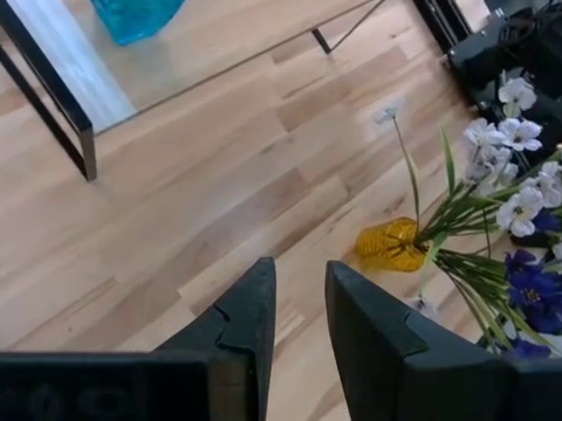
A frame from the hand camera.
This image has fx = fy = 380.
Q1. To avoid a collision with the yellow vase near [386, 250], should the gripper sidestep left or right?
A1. Left

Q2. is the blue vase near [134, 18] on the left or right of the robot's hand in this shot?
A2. Left

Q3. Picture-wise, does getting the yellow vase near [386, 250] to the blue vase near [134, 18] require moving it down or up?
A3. Up

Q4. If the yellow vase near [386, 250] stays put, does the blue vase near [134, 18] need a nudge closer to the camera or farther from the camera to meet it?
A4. Farther

